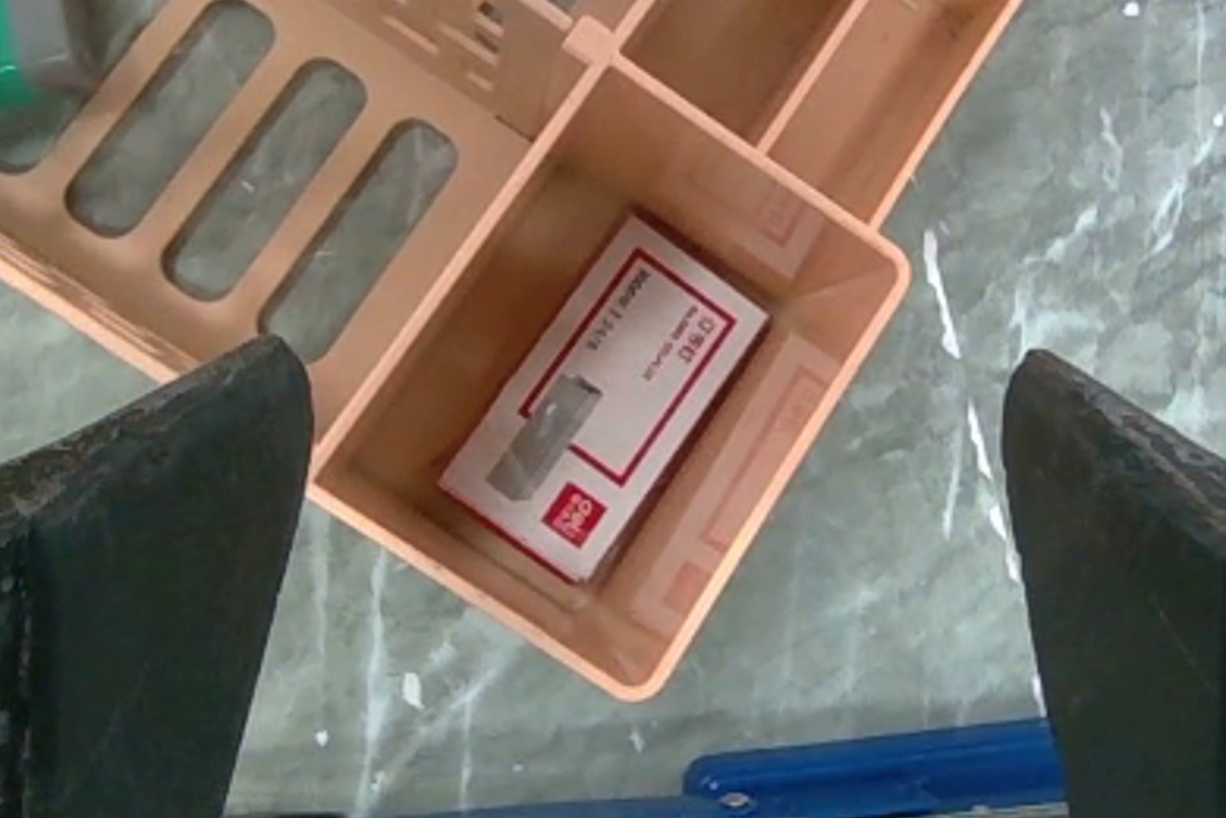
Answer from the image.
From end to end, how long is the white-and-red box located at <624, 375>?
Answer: Approx. 2.7 inches
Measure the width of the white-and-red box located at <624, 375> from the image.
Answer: Approx. 1.4 inches
